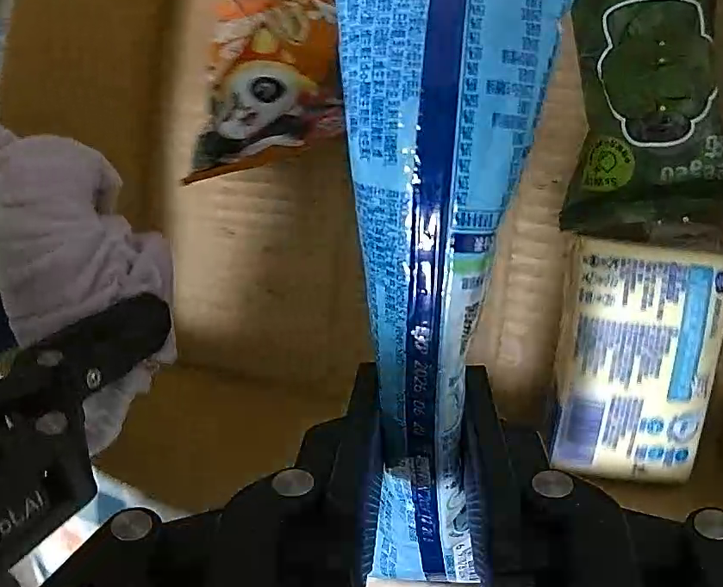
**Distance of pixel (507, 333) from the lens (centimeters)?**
Around 23.0 cm.

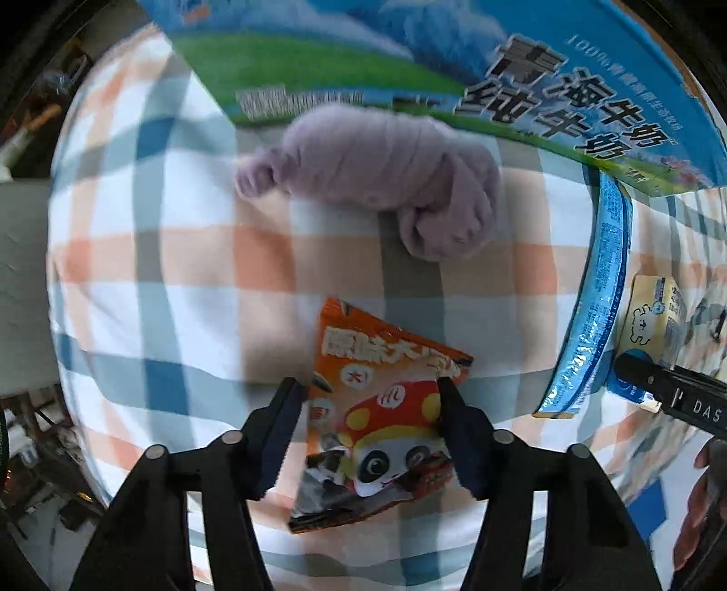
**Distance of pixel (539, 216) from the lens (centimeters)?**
Around 12.4 cm.

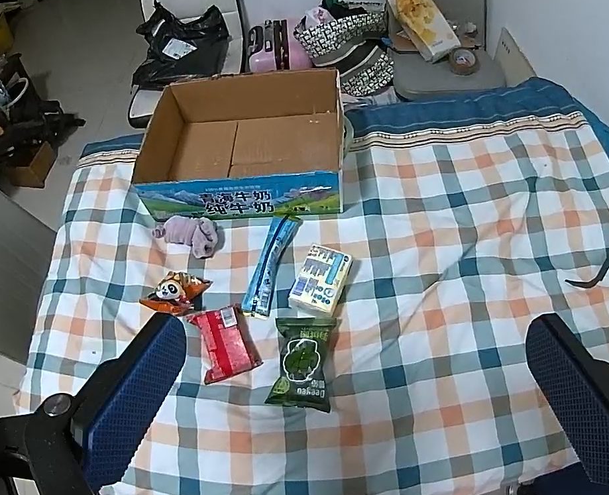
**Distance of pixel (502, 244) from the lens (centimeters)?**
Around 59.7 cm.

